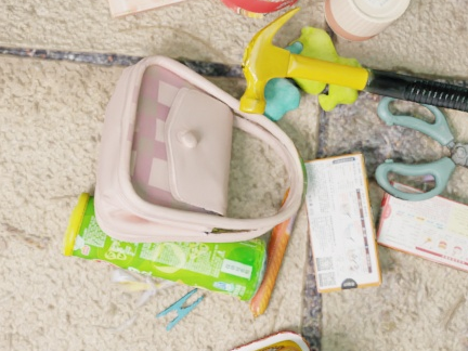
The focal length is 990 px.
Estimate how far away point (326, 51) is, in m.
1.172
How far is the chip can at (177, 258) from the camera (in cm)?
109.7
